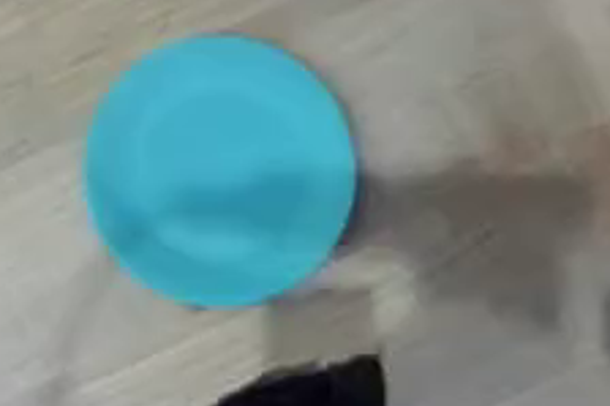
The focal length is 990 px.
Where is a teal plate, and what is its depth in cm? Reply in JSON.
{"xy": [219, 164], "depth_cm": 42.3}
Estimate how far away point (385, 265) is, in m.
0.431
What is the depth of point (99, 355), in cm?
42.7
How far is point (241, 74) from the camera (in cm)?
42.1
